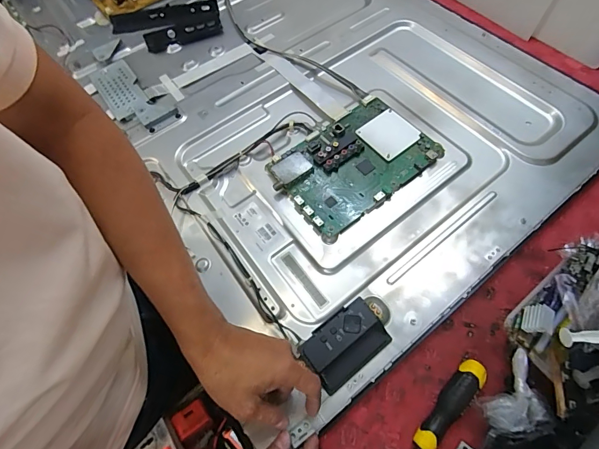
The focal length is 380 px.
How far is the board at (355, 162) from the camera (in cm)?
55.5
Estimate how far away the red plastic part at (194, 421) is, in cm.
53.7
